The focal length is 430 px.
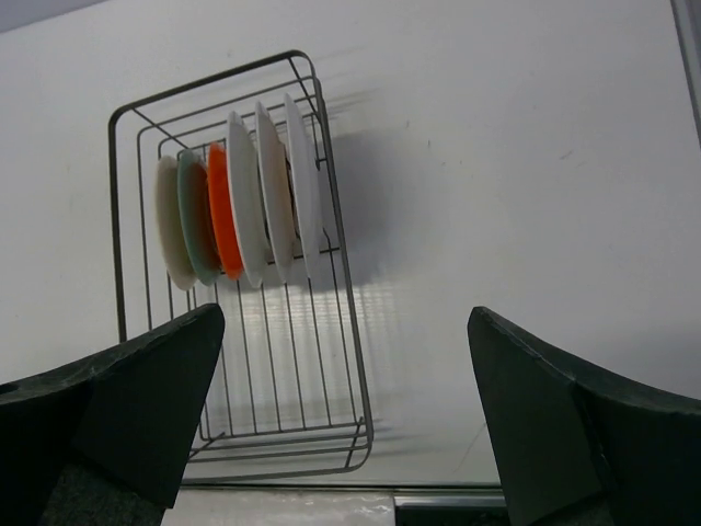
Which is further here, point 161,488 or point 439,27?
point 439,27

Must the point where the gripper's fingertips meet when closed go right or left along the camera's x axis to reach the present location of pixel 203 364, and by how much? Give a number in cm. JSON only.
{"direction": "left", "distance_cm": 4.3}

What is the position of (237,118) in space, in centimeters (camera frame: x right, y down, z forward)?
(-11.2, -13.2, 39.1)

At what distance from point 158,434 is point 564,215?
1.430 feet

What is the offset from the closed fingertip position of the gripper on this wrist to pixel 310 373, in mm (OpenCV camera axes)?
(-51, 107, 341)

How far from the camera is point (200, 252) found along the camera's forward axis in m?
0.416

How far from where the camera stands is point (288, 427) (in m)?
0.491

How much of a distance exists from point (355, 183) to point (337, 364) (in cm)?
20.8

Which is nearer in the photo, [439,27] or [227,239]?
[227,239]

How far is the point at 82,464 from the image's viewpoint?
0.076m

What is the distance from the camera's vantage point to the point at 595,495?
7.1cm

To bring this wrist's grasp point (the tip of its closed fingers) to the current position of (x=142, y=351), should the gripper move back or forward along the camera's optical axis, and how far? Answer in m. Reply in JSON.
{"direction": "back", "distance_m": 0.051}

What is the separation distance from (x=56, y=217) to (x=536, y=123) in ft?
2.124

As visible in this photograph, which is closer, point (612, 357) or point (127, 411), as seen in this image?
point (127, 411)

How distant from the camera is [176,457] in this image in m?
0.114

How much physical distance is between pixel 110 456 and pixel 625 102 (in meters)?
0.521

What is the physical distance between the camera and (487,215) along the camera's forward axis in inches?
18.12

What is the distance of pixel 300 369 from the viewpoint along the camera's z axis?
0.493 meters

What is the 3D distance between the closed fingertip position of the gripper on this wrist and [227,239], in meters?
0.276

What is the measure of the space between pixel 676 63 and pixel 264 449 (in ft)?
1.993

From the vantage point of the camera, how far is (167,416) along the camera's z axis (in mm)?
108

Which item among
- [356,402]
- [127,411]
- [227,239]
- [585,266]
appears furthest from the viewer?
[356,402]

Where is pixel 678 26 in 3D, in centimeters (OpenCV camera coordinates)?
(32.7, -24.3, 43.6)

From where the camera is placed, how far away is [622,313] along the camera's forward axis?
420mm

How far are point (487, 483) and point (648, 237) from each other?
11.63 inches

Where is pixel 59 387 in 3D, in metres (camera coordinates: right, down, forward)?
(-0.054, 0.022, 0.076)

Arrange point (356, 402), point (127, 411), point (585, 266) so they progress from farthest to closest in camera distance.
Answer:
point (356, 402) → point (585, 266) → point (127, 411)
